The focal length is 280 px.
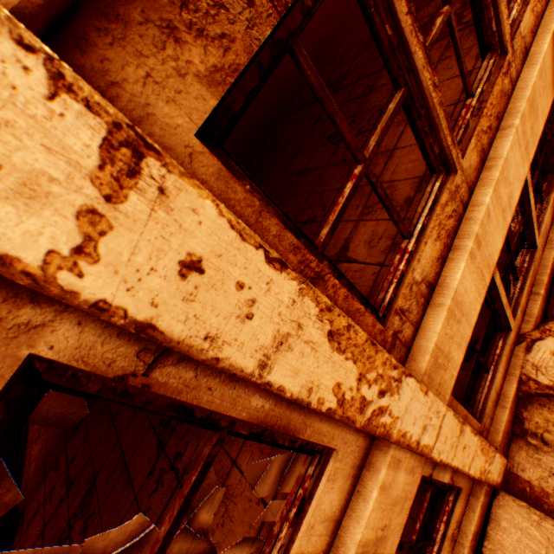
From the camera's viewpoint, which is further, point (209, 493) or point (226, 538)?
point (209, 493)

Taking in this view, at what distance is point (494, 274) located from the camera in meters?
3.05

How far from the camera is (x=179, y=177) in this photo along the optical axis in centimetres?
68

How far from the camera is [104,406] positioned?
4934 mm

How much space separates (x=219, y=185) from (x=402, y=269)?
4.79 ft

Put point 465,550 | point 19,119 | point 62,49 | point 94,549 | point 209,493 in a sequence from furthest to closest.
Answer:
point 465,550 > point 94,549 > point 209,493 > point 62,49 > point 19,119

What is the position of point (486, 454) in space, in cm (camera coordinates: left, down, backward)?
(-229, 195, -303)

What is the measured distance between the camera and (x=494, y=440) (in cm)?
372

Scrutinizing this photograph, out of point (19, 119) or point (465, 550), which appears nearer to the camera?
point (19, 119)

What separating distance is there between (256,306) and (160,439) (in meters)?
3.48

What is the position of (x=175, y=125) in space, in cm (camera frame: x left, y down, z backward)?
(31, -46, -84)

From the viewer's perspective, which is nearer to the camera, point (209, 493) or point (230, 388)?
point (230, 388)

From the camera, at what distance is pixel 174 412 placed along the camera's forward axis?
1.02m

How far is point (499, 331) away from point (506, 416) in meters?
1.16

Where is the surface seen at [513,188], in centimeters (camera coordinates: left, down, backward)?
(-226, -85, -264)

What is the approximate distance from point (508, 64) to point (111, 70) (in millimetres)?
3357

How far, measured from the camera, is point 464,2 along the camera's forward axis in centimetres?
427

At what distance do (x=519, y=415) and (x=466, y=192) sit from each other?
3717 millimetres

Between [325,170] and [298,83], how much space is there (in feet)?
17.0

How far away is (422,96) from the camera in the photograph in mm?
1752

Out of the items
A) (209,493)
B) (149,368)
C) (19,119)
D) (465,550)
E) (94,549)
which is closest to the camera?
(19,119)

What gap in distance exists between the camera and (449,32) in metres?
1.99

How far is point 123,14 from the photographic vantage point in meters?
0.73
